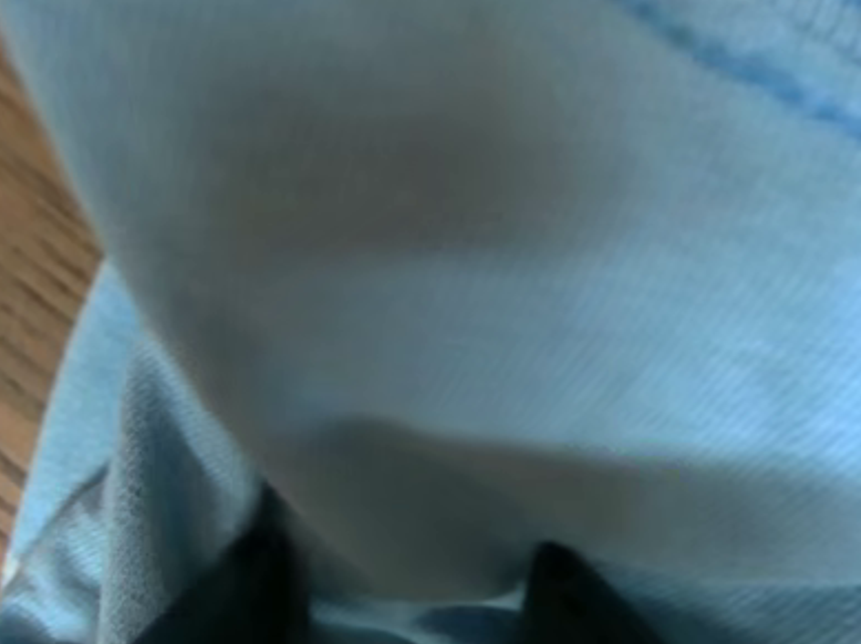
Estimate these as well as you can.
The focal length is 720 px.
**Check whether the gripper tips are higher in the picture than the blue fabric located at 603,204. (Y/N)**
N

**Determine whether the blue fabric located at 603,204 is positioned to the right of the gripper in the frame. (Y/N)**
Y

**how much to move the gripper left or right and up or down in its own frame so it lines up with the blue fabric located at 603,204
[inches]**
right 1.0 inches / up 1.7 inches

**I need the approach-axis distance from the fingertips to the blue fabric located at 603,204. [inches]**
roughly 0.7 inches

